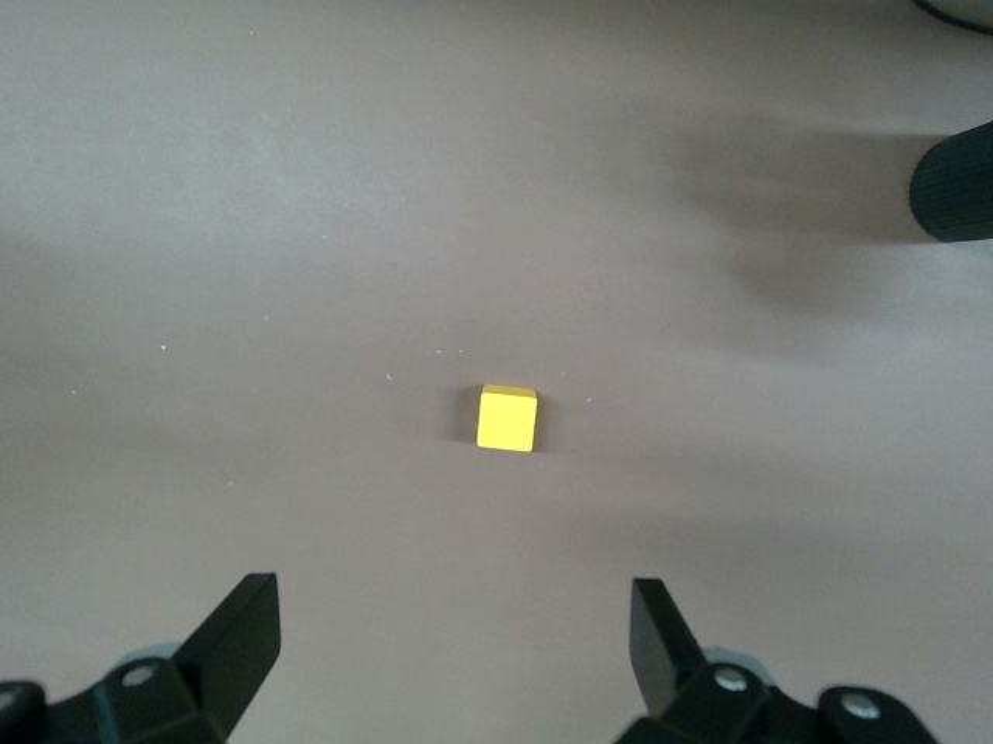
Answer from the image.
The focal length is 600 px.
Q1. Judging by the image, how wide do you think the yellow block is in inches?
A1. 2.0

Q2. Give me the range from the camera to the black cylinder. Measure in inches.
A2. 18.9

Q3. What's the spatial distance between the black cylinder at (x=953, y=186) and the yellow block at (x=506, y=420) in inches?
A3. 16.2

